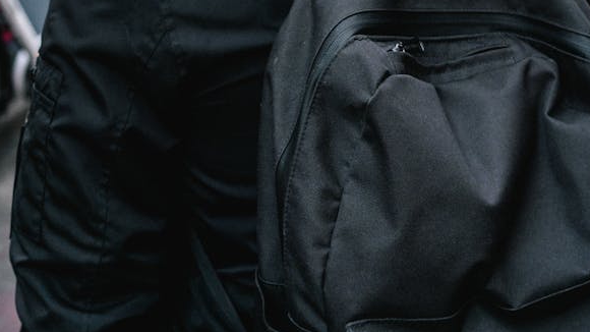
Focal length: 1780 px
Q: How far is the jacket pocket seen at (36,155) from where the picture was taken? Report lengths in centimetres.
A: 175.0 cm
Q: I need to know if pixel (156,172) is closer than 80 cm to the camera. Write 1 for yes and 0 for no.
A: 0
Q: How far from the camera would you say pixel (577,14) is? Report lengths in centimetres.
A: 164.6 cm
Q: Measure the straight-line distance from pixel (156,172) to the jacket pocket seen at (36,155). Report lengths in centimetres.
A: 11.9 cm
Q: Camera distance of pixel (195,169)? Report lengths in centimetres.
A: 175.5 cm
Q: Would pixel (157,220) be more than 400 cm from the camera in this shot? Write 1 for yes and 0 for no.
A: 0
